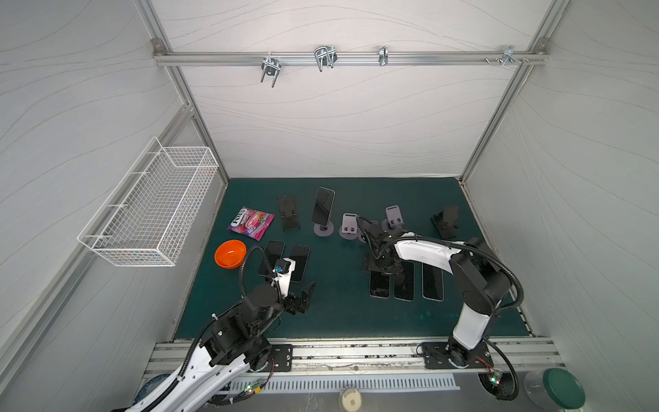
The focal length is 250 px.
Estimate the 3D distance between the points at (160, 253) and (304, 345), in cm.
49.9
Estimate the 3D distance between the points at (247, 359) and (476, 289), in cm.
55.6
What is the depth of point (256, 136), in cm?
106.4
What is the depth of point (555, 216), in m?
0.77
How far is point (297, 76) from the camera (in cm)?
88.2
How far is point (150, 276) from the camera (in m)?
0.75
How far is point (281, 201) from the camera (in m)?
1.02
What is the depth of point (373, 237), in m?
0.76
